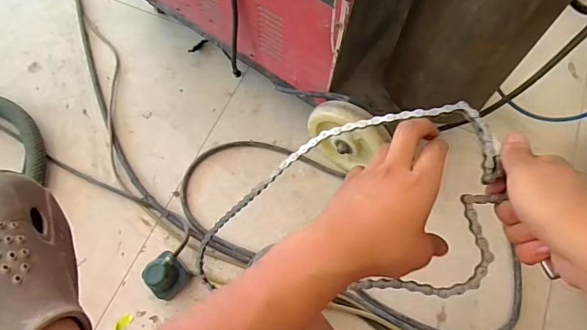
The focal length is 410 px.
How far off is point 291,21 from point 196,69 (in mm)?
404

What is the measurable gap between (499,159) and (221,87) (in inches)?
31.58

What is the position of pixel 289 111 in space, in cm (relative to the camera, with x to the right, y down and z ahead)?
(-1.1, -13.6, 103.6)

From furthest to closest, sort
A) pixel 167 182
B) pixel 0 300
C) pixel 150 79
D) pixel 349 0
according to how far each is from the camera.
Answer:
pixel 150 79 → pixel 167 182 → pixel 349 0 → pixel 0 300

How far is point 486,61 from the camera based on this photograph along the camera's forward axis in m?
0.691

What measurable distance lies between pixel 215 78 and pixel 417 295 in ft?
2.285

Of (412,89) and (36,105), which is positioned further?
(36,105)

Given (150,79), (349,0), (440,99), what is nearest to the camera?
(349,0)

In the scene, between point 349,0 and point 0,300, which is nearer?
point 0,300

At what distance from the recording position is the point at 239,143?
3.161 ft

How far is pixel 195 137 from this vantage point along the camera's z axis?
988 mm

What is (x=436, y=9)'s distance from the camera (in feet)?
2.189

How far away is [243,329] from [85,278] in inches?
28.79

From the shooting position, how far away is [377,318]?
2.716 feet

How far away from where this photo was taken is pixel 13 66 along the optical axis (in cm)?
105.3

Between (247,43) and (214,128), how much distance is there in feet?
0.761

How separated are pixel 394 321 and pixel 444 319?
10.0 centimetres

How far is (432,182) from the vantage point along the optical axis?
1.051 feet

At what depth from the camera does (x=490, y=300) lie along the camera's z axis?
864 mm

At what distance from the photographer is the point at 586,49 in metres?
1.139

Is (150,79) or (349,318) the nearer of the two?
(349,318)

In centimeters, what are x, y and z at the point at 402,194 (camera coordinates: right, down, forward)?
(7.9, 2.2, 30.5)

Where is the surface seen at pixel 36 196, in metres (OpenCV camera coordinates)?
(-0.220, 0.027, 0.339)
